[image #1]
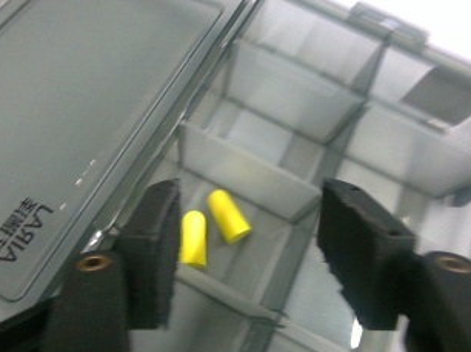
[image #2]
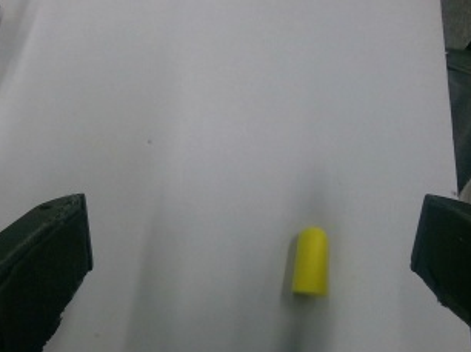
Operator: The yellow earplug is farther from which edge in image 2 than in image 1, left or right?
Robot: Left.
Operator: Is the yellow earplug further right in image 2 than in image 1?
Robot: Yes.
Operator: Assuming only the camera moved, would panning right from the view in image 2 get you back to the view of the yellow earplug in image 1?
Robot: Yes.
